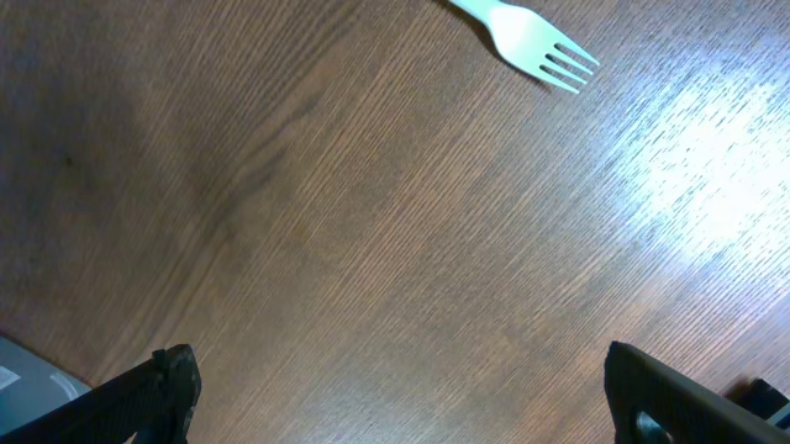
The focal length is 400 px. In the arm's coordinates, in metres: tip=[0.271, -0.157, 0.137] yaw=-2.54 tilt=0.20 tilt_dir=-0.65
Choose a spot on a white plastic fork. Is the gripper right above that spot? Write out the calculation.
White plastic fork: at (527, 38)
Going straight down, the gripper lands at: (408, 221)
Offset right in the picture ≈ 0.061 m
Offset up in the picture ≈ 0.099 m
Picture right, in the arm's axes = (cos(yaw), sin(yaw)) = (cos(-2.54), sin(-2.54)) = (-0.824, -0.566)
Picture up, in the arm's axes = (-sin(yaw), cos(yaw)) = (0.566, -0.824)
Move = offset right × picture right + offset up × picture up = 0.061 × (-0.824, -0.566) + 0.099 × (0.566, -0.824) = (0.006, -0.116) m
New position = tip + move = (0.271, -0.157) + (0.006, -0.116) = (0.277, -0.273) m
Length of the move = √(0.006² + (-0.116)²) = 0.116 m
Lined up (within 0.02 m)? 0.116 ≥ 0.02, so no
